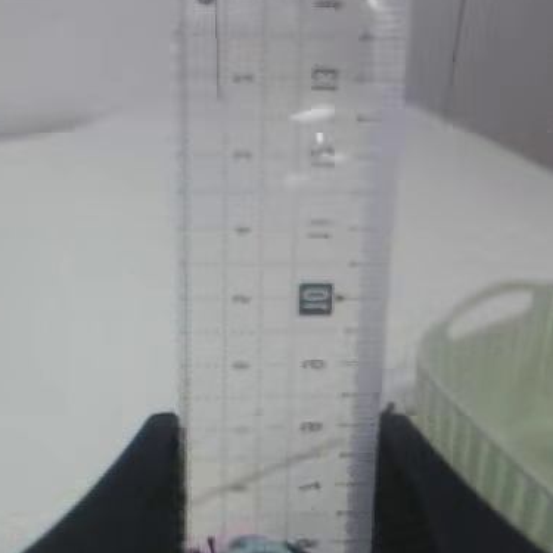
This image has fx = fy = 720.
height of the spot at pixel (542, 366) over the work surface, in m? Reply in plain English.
Its height is 0.040 meters.

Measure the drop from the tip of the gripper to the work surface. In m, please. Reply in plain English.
The drop is 0.236 meters.

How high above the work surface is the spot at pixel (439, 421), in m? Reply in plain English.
Its height is 0.071 meters.

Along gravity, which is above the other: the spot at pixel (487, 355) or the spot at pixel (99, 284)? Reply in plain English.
It's the spot at pixel (487, 355).

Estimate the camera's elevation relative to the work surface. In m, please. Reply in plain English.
The camera is at 0.327 meters.

